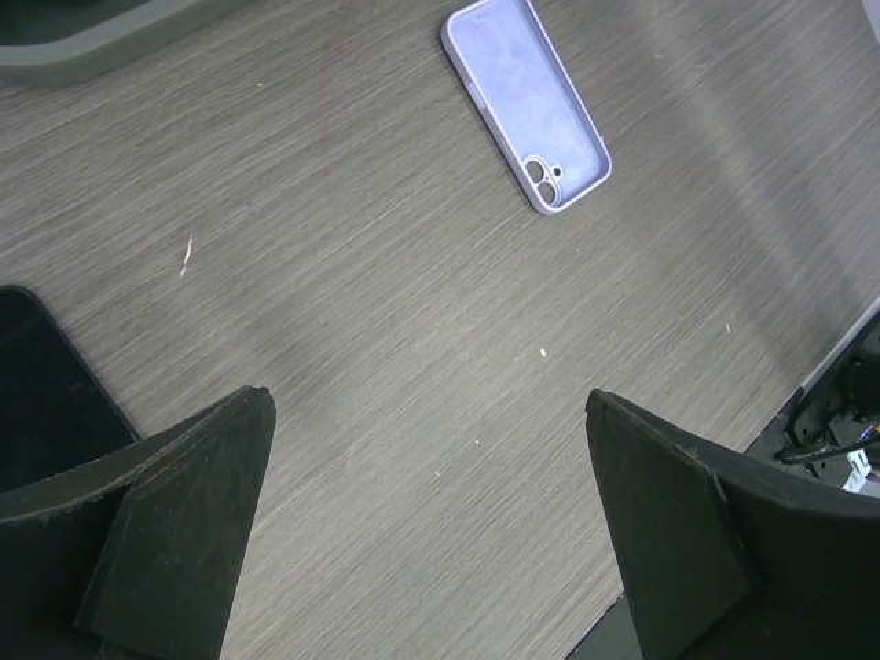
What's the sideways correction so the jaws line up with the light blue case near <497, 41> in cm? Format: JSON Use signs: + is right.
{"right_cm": 4.5}
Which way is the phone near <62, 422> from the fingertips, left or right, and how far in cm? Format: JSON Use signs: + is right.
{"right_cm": -19.0}
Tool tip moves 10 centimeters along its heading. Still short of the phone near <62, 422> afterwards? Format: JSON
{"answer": false}
